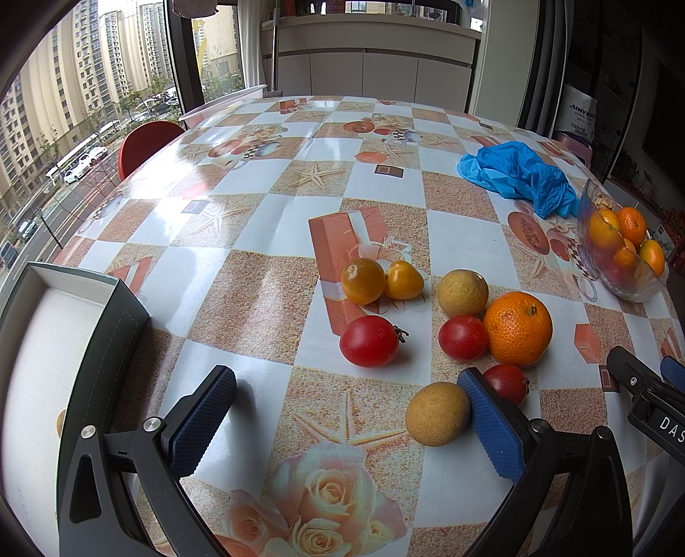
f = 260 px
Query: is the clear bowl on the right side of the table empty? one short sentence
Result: No, it has fruit in it.
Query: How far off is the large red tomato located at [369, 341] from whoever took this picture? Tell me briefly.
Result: About 106 millimeters from the camera.
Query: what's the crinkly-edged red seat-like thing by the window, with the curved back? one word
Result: chair
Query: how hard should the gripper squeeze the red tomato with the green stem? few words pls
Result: gently, it can bruise or burst
